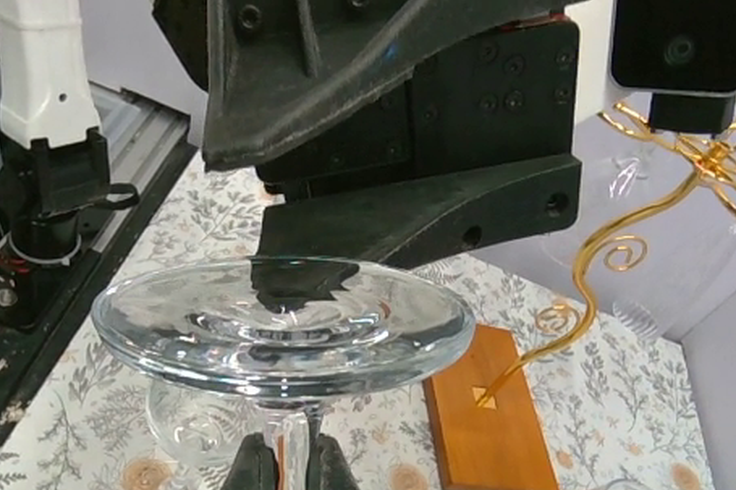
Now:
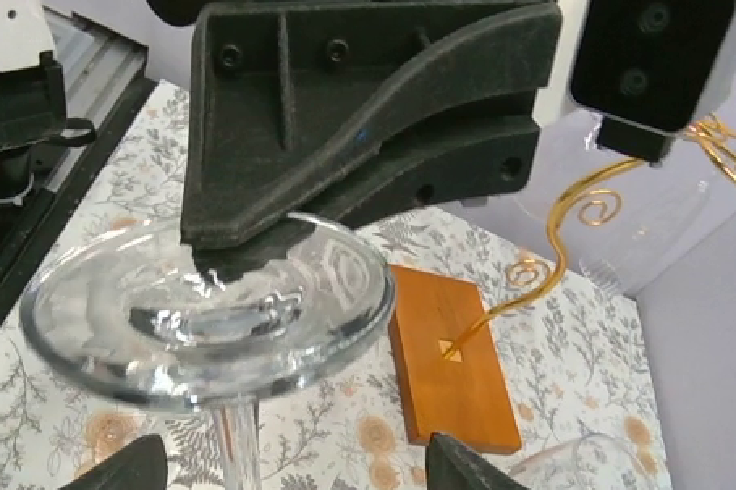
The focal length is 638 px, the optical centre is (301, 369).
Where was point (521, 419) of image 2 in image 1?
[560, 466]
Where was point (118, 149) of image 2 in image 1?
[160, 210]
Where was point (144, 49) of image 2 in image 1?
[187, 117]
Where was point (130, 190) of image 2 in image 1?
[170, 248]
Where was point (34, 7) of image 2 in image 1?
[83, 90]
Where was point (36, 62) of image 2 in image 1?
[83, 137]
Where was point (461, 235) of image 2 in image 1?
[496, 283]
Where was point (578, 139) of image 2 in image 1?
[605, 186]
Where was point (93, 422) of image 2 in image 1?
[129, 470]
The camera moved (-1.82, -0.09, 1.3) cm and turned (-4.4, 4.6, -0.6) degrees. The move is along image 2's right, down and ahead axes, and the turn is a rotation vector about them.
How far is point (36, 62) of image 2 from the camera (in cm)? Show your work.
Match in image 1: (83, 137)
Lens distortion: small
Without the rotation = (83, 137) rotated by (4.4, -4.6, 0.6) degrees = (19, 68)
Disparity in x = 19 - 36 = -17 px
Pixels from centre = 19 - 301 = -282 px
Depth = (focal length * move right - pixels from centre * move ahead) / disparity = (638 * (-1.82) - (-282) * 1.3) / (-17) = (-1161.16 - (-366.6)) / (-17) = -794.56 / (-17) = 46.7 cm
